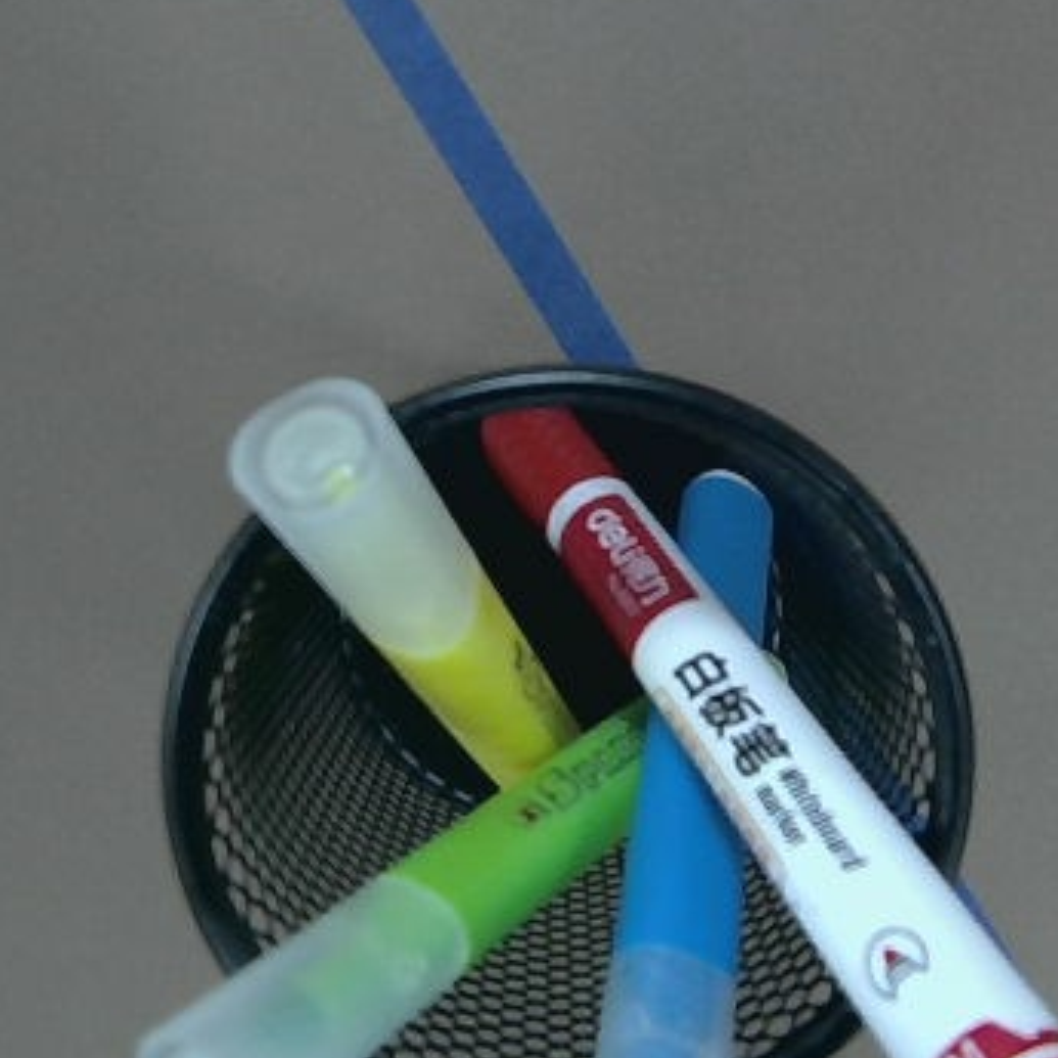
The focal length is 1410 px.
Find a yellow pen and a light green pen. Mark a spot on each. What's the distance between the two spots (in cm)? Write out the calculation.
Yellow pen: pixel (326, 464), depth ≈ 13.3 cm
Light green pen: pixel (265, 1047), depth ≈ 13.8 cm
Offset across the image ≈ 5.7 cm
Depth offset = 13.8 − 13.3 = 0.5 cm
Distance = √(offset across the image² + depth offset²) = √(5.7² + 0.5²) = 5.7 cm
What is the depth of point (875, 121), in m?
0.241
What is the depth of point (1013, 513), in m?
0.251
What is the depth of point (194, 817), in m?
0.156
